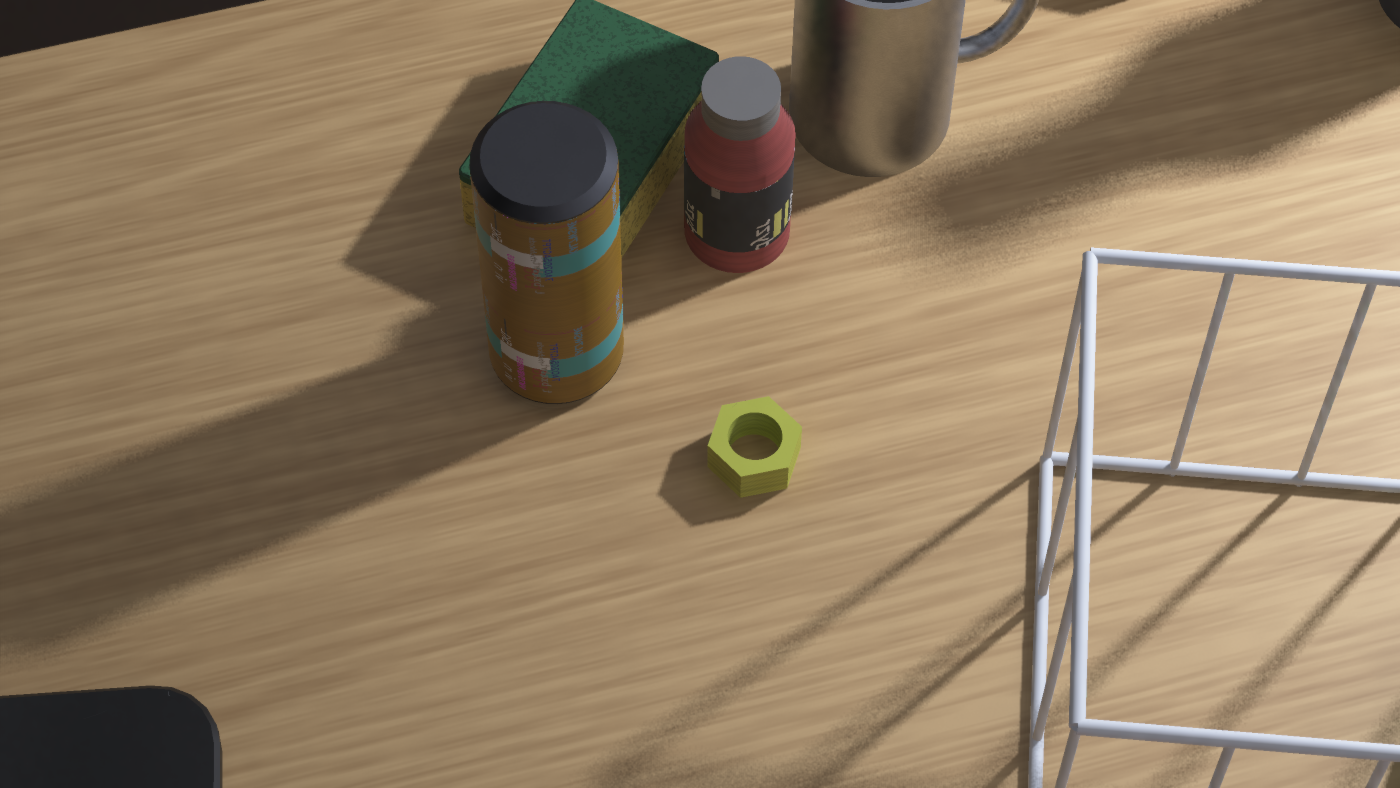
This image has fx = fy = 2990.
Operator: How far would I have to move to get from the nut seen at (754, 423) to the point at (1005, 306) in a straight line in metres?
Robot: 0.117 m
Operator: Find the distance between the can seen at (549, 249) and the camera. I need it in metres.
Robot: 1.068 m
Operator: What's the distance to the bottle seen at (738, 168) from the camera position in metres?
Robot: 1.138 m
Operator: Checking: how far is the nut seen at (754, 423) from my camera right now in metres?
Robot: 1.152 m
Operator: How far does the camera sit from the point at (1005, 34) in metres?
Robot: 1.216 m
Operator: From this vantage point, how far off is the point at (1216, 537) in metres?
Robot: 1.138 m
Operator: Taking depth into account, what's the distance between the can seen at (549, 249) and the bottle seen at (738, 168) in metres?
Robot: 0.104 m
